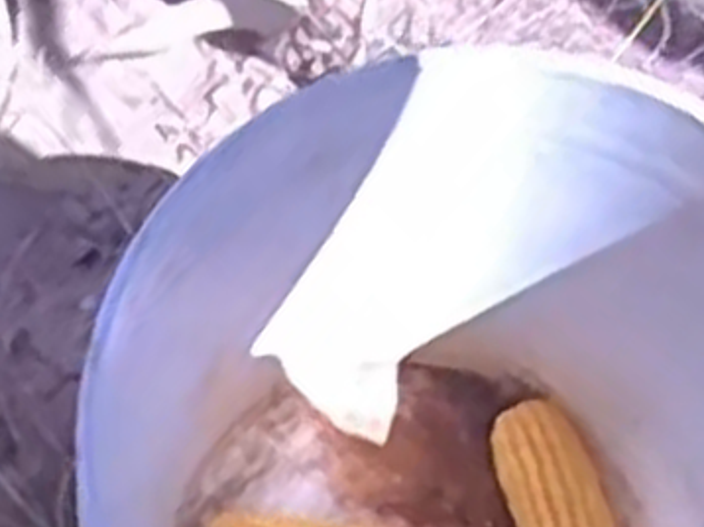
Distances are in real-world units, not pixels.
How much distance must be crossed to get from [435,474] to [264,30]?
48.3 centimetres

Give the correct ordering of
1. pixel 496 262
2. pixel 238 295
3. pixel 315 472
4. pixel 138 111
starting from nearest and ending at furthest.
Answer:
1. pixel 238 295
2. pixel 496 262
3. pixel 315 472
4. pixel 138 111

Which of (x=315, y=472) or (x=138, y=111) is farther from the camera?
(x=138, y=111)

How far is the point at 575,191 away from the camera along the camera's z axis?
67.6 centimetres

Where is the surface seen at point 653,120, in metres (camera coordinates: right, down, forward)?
(0.116, -0.054, 0.595)

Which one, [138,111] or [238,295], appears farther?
[138,111]

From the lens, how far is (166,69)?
3.993ft

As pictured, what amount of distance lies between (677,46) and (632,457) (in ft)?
1.815

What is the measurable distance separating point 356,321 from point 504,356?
0.299 ft

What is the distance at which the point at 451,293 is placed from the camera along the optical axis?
812mm

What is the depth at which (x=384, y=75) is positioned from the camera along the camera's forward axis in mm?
581

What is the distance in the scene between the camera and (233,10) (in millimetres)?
1216

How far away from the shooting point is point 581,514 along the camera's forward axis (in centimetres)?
82.8

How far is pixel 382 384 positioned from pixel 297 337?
59mm

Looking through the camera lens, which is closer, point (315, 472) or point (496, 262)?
point (496, 262)

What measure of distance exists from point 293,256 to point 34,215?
0.466m

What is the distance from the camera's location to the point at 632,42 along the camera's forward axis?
131.4 cm

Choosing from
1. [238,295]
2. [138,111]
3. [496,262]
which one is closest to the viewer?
[238,295]

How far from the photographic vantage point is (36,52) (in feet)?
4.015

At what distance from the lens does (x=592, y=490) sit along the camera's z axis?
84.6cm

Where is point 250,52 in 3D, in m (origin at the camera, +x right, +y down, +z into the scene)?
(-0.087, -0.178, 1.283)

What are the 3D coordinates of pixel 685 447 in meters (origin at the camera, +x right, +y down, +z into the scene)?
(0.171, 0.095, 0.775)

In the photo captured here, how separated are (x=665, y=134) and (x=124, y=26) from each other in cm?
73.1
